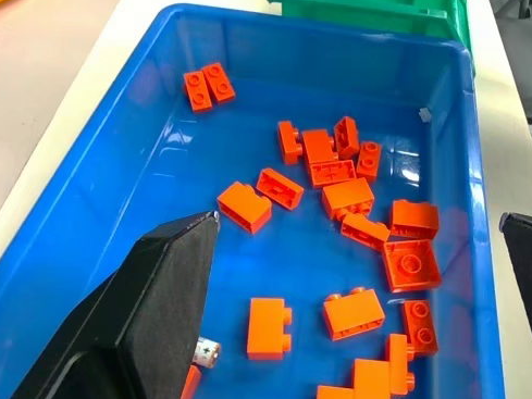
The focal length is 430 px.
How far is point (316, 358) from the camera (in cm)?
22.5
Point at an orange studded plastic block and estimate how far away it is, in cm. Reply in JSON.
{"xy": [408, 260], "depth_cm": 25.4}
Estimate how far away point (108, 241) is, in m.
0.256
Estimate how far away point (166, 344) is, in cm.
7.1
